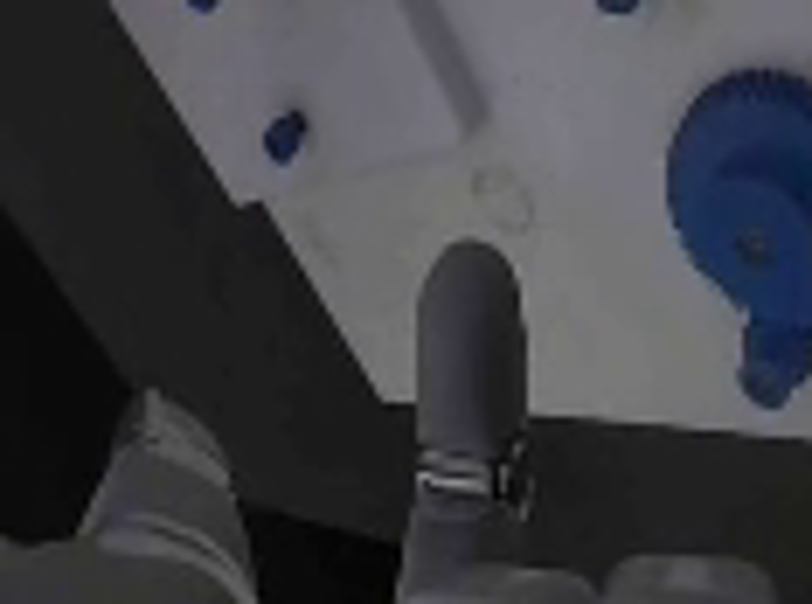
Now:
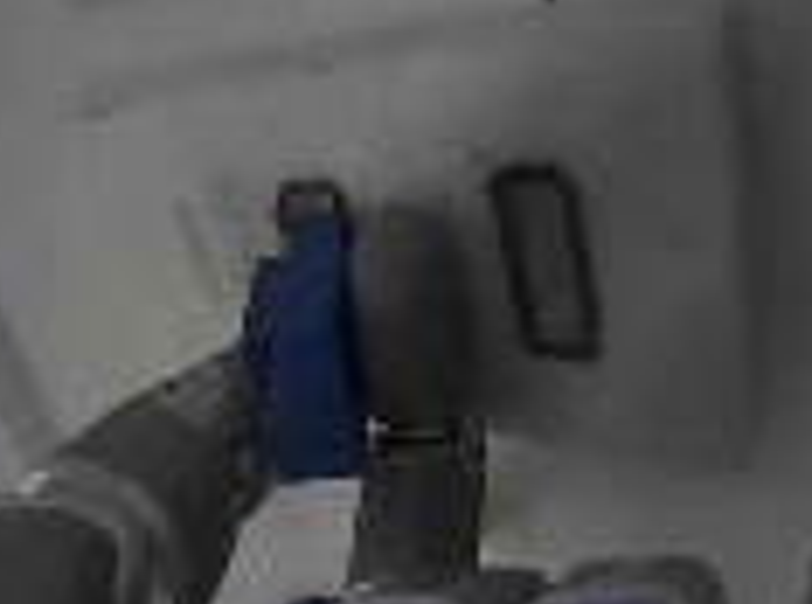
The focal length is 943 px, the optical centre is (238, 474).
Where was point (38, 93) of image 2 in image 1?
out of view
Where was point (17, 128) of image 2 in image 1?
out of view
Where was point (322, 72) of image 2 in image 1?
out of view
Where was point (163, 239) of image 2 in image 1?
out of view
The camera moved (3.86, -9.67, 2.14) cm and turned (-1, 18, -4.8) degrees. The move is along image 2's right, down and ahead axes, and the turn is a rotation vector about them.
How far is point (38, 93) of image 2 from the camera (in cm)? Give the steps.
In image 1: out of view, so can't triangulate
Estimated depth ≈ 17.6 cm
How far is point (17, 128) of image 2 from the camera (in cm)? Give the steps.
In image 1: out of view, so can't triangulate
Estimated depth ≈ 18.6 cm
